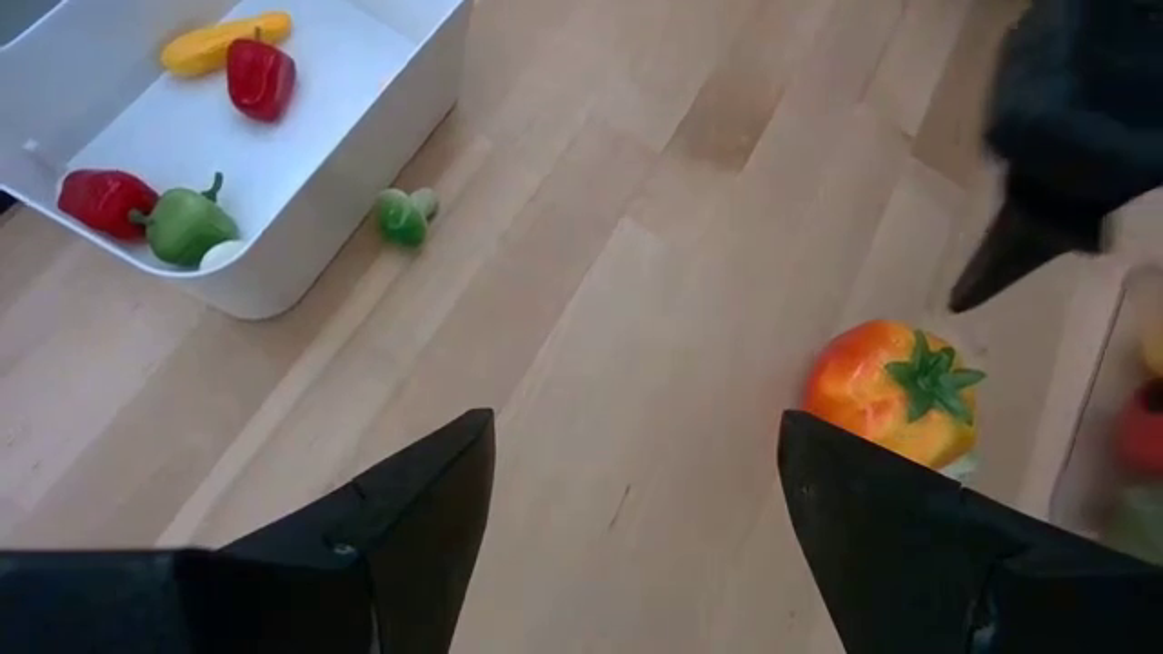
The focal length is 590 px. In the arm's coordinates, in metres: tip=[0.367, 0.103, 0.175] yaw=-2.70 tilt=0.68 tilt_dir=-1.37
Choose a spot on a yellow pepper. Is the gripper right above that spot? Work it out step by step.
Yellow pepper: at (195, 51)
Where the gripper would land: (534, 489)
Gap right in the image ≈ -0.177 m
Gap up in the image ≈ 0.205 m
Image right, in the arm's axes = (cos(yaw), sin(yaw)) = (cos(-2.70), sin(-2.70)) = (-0.904, -0.427)
Image up, in the arm's axes = (-sin(yaw), cos(yaw)) = (0.427, -0.904)
Move = gap right × image right + gap up × image up = -0.177 × (-0.904, -0.427) + 0.205 × (0.427, -0.904) = (0.248, -0.110) m
New position = tip + move = (0.367, 0.103) + (0.248, -0.110) = (0.615, -0.007) m
Distance to move = √(0.248² + (-0.110)²) = 0.271 m
Lined up (within 0.02 m)? 0.271 ≥ 0.02, so no
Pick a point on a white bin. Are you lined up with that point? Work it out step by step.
White bin: at (99, 111)
Where the gripper would land: (534, 489)
Gap right in the image ≈ -0.215 m
Gap up in the image ≈ 0.170 m
Image right, in the arm's axes = (cos(yaw), sin(yaw)) = (cos(-2.70), sin(-2.70)) = (-0.904, -0.427)
Image up, in the arm's axes = (-sin(yaw), cos(yaw)) = (0.427, -0.904)
Move = gap right × image right + gap up × image up = -0.215 × (-0.904, -0.427) + 0.170 × (0.427, -0.904) = (0.267, -0.062) m
New position = tip + move = (0.367, 0.103) + (0.267, -0.062) = (0.634, 0.041) m
Distance to move = √(0.267² + (-0.062)²) = 0.274 m
Lined up (within 0.02 m)? 0.274 ≥ 0.02, so no
